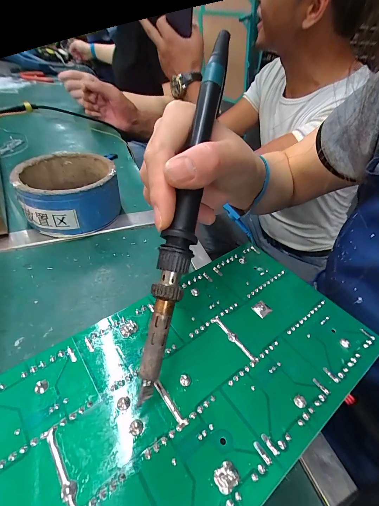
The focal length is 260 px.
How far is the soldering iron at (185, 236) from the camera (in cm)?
16.1
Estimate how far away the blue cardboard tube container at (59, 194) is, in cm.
34.4
